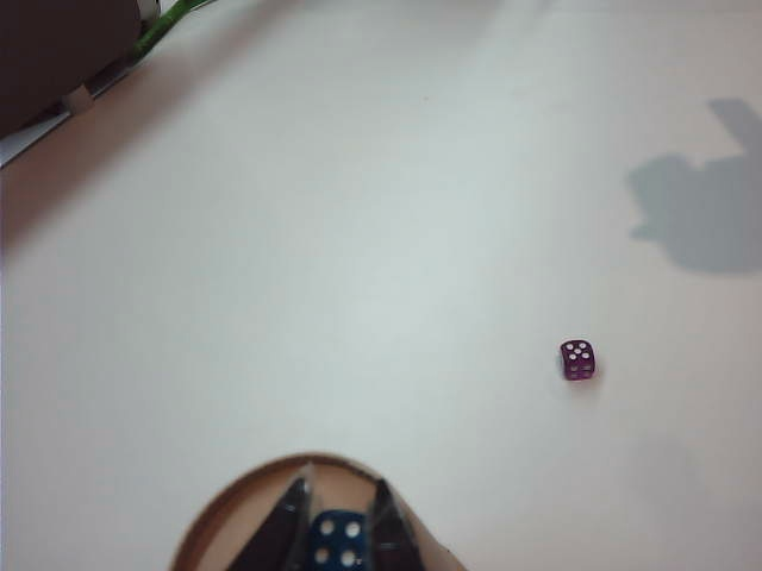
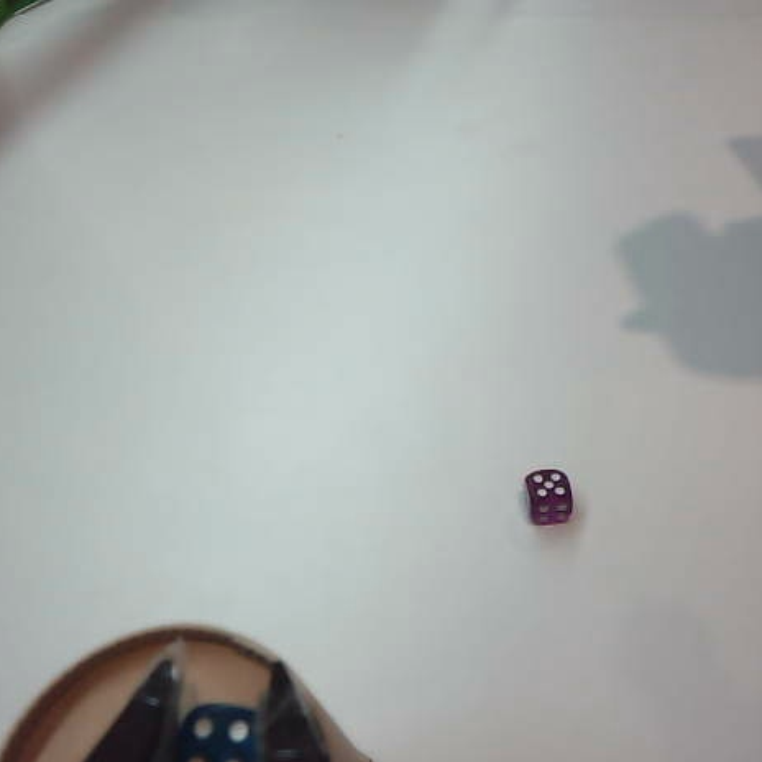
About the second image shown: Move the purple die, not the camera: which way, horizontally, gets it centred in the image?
Left

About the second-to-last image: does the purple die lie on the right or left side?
Right

